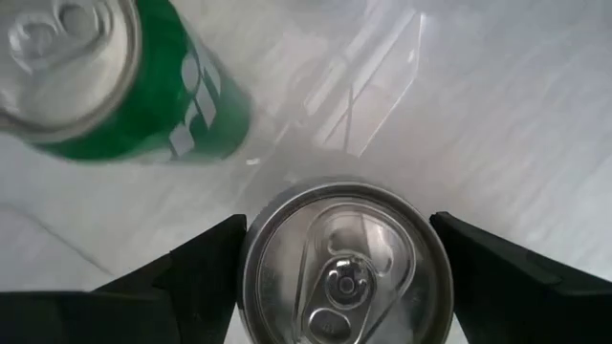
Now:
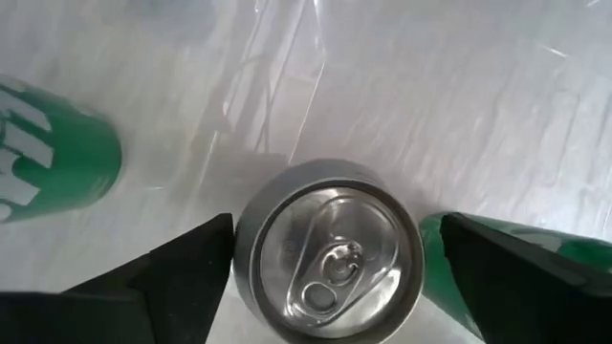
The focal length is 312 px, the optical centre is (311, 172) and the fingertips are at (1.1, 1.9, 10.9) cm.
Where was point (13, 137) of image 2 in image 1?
[199, 93]
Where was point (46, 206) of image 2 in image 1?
[189, 160]
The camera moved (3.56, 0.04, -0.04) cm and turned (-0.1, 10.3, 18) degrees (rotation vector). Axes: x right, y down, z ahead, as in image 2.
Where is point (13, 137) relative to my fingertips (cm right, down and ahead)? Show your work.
Match in image 1: (199, 93)
Lens distortion: small
Without the rotation = (199, 93) rotated by (0.1, -10.3, -18) degrees = (110, 136)
Parallax in x = 110 - 13 = 97 px
Pixels from centre = 110 - 311 = -201 px
Depth = (focal length * move right - pixels from centre * move ahead) / parallax = (312 * 3.56 - (-201) * (-0.04)) / 97 = (1110.72 - 8.04) / 97 = 1102.68 / 97 = 11.4 cm
Right of the camera = (x - centre x) * depth / focal length = (13 - 311) * 11.4 / 312 = -10.9 cm
Down from the camera = (y - centre y) * depth / focal length = (137 - 172) * 11.4 / 312 = -1.3 cm
Offset = (right, down, depth) - fingertips = (-10.9, -1.3, 11.4) - (1.1, 1.9, 10.9) = (-12.0, -3.2, 0.5) cm
Would the fingertips close on that exact spot? no
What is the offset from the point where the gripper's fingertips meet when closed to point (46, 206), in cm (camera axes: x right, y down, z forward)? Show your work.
Match in image 1: (189, 160)
Lens distortion: small
Without the rotation = (189, 160) rotated by (0.1, -10.3, -18) degrees = (122, 209)
Parallax in x = 122 - 46 = 76 px
Pixels from centre = 122 - 311 = -189 px
Depth = (focal length * move right - pixels from centre * move ahead) / parallax = (312 * 3.56 - (-189) * (-0.04)) / 76 = (1110.72 - 7.56) / 76 = 1103.16 / 76 = 14.5 cm
Right of the camera: about -12.5 cm
Down from the camera: about 1.6 cm
Offset = (right, down, depth) - fingertips = (-12.5, 1.6, 14.5) - (1.1, 1.9, 10.9) = (-13.6, -0.3, 3.6) cm
Would the fingertips close on that exact spot? no
